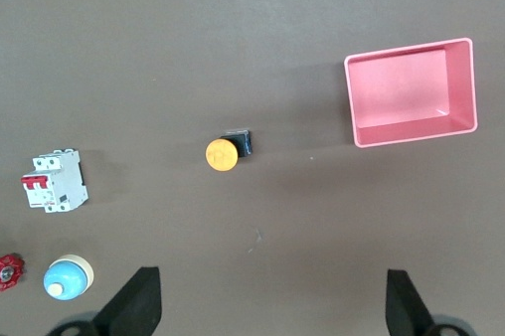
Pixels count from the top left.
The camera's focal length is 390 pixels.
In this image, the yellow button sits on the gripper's left.
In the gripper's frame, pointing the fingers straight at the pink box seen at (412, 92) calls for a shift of 159 millimeters right and 81 millimeters up.
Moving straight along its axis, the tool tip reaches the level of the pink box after 357 millimeters.
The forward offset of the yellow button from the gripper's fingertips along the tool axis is 295 millimeters.
